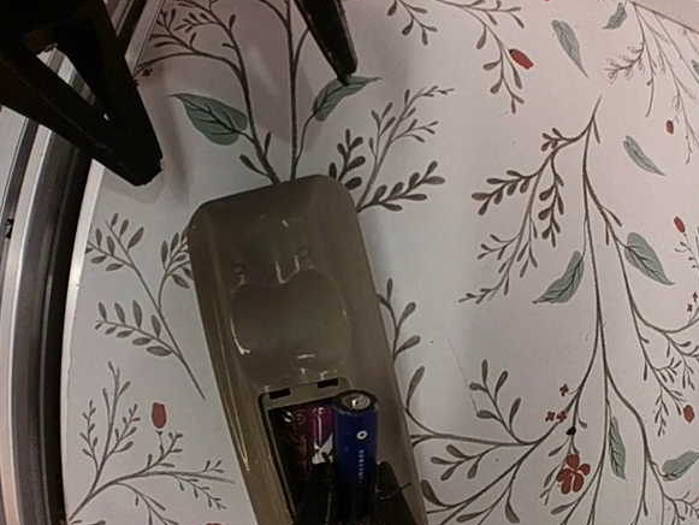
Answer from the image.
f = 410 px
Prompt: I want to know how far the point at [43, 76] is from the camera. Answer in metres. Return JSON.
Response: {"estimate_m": 0.079}

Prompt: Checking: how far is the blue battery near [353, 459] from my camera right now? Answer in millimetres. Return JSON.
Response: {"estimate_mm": 83}

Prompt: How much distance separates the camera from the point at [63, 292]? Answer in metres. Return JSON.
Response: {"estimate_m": 0.132}

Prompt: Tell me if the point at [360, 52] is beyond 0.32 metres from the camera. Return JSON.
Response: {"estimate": false}

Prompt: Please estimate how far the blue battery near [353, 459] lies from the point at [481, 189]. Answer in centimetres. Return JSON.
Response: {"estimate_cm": 9.7}

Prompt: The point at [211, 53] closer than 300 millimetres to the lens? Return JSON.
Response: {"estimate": true}

